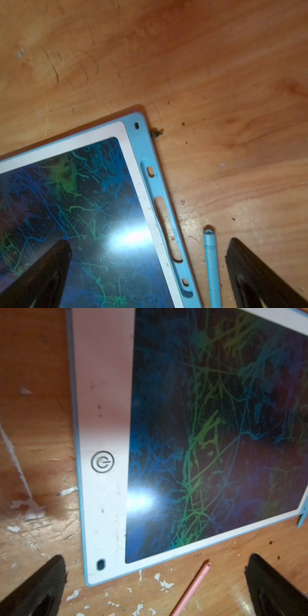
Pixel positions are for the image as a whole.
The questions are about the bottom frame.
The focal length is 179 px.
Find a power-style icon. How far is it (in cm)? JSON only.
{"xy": [102, 462], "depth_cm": 10.5}
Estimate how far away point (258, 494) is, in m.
0.18
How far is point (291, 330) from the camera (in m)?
0.13
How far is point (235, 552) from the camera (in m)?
0.21
